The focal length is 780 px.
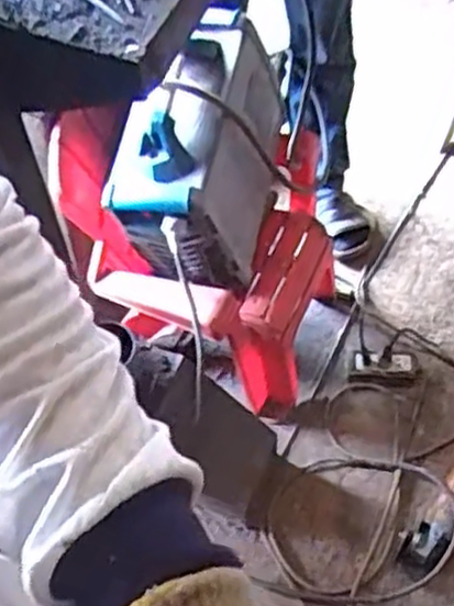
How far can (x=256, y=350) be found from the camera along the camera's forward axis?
134.8 centimetres

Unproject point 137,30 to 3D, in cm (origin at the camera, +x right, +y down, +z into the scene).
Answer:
(-8.3, -26.4, 84.7)

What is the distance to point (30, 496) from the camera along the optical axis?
306 mm

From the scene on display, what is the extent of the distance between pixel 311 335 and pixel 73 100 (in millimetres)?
774

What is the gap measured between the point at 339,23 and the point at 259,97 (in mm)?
230

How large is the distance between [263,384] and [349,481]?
23.2 centimetres

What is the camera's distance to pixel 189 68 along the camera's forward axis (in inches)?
48.57

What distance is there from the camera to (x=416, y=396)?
143.9cm

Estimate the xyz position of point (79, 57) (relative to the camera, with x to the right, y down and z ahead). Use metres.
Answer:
(-0.142, -0.240, 0.864)

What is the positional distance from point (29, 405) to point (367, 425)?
119.3cm

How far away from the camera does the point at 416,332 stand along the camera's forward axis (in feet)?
5.11

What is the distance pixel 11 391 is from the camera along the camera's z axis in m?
0.32

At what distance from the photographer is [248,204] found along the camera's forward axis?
128.9 centimetres

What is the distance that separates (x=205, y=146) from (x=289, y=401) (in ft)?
1.58

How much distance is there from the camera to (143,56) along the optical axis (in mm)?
841

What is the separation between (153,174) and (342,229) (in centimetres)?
61.1

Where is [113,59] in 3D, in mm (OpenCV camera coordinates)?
(-107, -235, 846)

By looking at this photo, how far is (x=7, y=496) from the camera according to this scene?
30.7 centimetres
